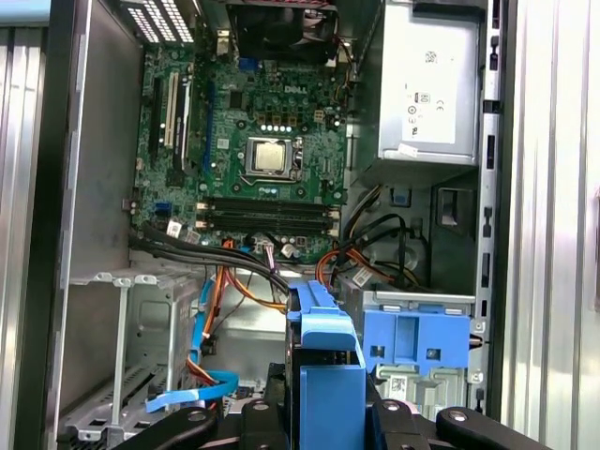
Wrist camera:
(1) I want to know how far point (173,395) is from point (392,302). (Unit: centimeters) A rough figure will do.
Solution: around 17 cm
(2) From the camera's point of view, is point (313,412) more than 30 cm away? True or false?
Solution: false
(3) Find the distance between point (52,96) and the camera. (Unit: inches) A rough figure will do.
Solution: around 11 in
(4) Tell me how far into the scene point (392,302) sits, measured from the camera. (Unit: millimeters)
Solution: around 287 mm
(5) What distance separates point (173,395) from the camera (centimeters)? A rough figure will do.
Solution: around 25 cm
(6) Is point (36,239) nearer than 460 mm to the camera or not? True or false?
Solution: true
